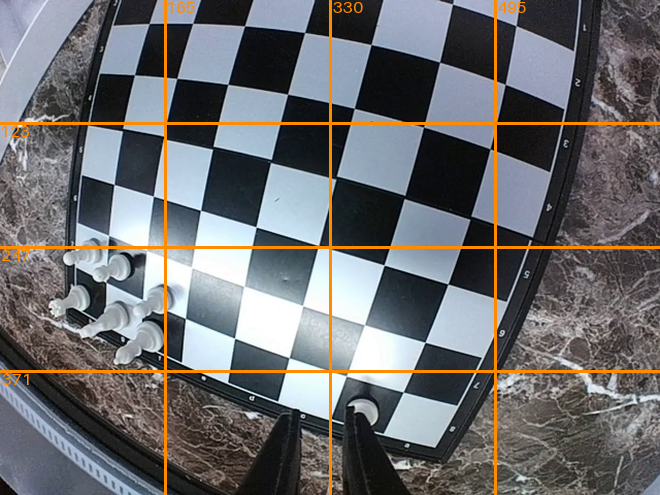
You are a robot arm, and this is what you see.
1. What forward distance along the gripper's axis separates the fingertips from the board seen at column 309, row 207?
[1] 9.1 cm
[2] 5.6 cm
[1]
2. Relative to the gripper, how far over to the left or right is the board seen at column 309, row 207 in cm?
0.6 cm to the left
